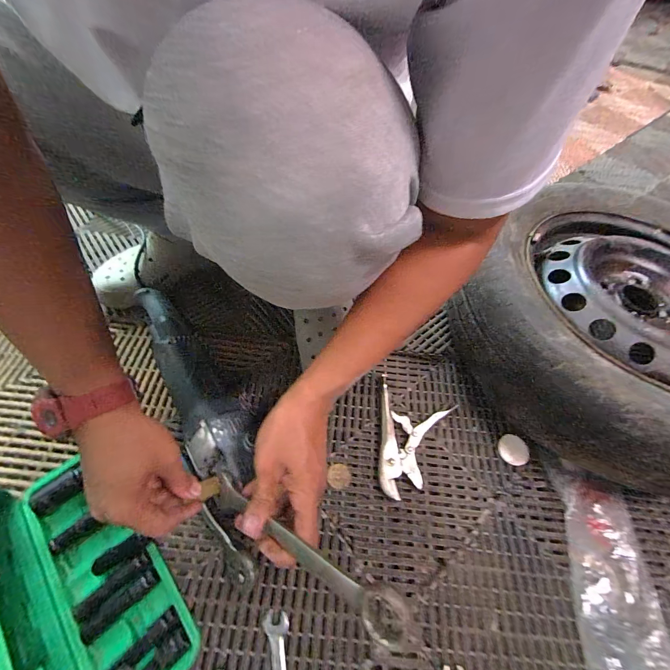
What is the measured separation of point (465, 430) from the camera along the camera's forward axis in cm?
50.0

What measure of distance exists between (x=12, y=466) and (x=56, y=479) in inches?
3.88

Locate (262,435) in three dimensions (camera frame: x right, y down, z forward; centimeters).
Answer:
(-7.1, 9.9, 29.9)

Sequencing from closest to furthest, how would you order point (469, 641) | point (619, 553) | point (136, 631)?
point (136, 631) → point (469, 641) → point (619, 553)

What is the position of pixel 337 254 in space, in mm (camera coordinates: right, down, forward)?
(1, -41, 156)

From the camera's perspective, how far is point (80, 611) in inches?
13.24

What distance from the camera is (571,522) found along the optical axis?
41.8cm

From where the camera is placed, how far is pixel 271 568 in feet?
1.287

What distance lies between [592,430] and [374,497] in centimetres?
29.2

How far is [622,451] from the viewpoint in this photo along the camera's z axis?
35.6 centimetres

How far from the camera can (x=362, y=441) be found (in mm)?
485

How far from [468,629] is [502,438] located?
0.252 metres

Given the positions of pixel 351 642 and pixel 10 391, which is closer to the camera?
pixel 351 642

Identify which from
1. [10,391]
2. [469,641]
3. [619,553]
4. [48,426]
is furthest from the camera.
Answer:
[10,391]

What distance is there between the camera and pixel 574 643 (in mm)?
360

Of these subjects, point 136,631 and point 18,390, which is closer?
point 136,631

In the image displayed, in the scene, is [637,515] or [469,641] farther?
[637,515]

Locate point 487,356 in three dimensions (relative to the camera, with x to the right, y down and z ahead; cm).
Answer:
(22.4, 3.1, 44.9)

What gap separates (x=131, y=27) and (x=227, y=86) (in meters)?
0.115

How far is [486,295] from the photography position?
443mm

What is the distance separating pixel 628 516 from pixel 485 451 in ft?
0.691

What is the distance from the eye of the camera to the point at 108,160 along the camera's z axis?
1.400 ft

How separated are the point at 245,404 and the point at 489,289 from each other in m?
0.415
